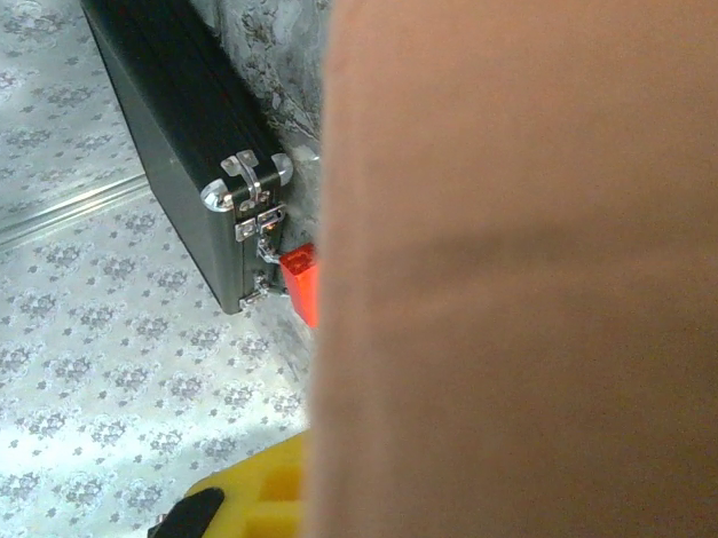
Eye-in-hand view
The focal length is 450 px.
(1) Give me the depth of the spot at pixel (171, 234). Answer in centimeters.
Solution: About 79.1 cm.
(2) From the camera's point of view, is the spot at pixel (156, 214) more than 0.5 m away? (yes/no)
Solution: Yes.
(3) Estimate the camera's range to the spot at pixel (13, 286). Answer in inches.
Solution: About 27.5 in.
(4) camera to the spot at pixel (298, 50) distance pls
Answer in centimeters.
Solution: About 23.2 cm.
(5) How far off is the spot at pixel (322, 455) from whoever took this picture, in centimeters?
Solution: About 7.5 cm.
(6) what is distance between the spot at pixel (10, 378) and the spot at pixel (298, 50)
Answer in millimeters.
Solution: About 723 mm.
